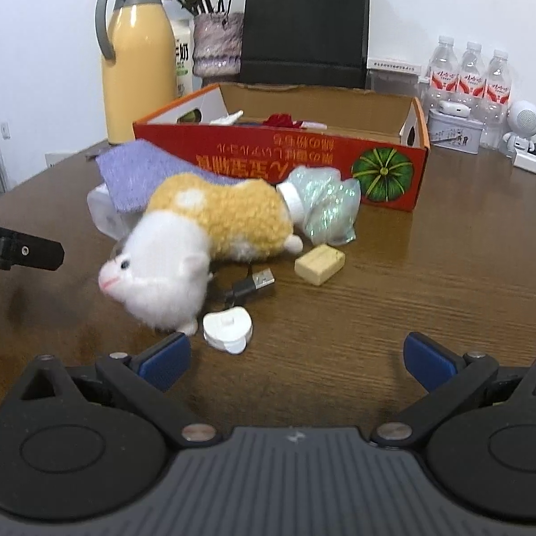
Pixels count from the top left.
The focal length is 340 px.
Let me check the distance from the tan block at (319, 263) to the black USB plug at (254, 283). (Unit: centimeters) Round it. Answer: 5 cm
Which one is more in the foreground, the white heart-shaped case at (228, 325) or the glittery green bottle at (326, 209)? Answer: the white heart-shaped case
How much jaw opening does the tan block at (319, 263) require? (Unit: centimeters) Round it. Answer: 2 cm
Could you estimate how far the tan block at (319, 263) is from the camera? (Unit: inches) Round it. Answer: 9 in
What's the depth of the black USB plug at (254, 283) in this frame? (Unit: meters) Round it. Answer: 0.20 m
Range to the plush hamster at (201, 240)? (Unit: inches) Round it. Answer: 7 in
